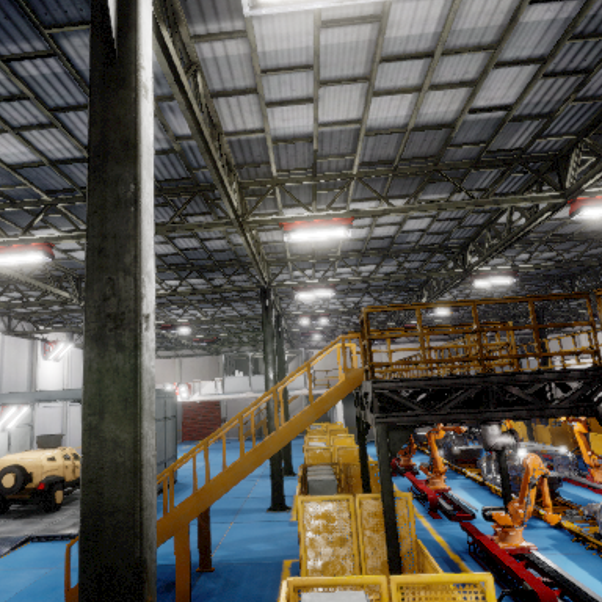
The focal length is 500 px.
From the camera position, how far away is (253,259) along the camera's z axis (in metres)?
15.0

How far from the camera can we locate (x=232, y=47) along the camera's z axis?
291 inches

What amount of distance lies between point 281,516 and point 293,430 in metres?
7.99

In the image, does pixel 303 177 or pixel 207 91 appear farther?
pixel 303 177

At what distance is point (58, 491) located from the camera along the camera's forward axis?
18.3m

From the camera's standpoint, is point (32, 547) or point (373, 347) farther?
point (373, 347)

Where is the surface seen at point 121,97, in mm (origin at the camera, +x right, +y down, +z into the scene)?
(-1492, -1680, 3974)

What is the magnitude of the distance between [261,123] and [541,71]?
16.2ft

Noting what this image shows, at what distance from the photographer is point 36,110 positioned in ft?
27.7

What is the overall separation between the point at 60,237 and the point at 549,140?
1161cm

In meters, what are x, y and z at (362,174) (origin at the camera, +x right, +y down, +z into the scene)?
(1.44, -3.06, 12.13)

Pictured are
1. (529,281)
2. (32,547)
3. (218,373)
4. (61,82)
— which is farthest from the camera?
(218,373)

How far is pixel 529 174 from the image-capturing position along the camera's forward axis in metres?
13.3

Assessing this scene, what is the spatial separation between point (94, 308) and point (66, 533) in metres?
14.6

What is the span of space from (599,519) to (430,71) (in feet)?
34.3

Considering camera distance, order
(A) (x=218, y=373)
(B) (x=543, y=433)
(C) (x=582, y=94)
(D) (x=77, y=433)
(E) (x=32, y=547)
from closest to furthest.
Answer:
1. (C) (x=582, y=94)
2. (E) (x=32, y=547)
3. (B) (x=543, y=433)
4. (D) (x=77, y=433)
5. (A) (x=218, y=373)

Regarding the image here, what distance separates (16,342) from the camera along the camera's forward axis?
27616mm

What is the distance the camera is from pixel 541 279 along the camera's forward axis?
88.5ft

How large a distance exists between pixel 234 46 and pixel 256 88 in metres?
1.11

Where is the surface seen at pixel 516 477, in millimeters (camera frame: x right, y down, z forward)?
(7026, 5789, 17450)

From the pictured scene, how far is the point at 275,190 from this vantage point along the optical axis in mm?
12897

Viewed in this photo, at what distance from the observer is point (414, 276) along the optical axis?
19.4m

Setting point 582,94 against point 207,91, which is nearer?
point 207,91
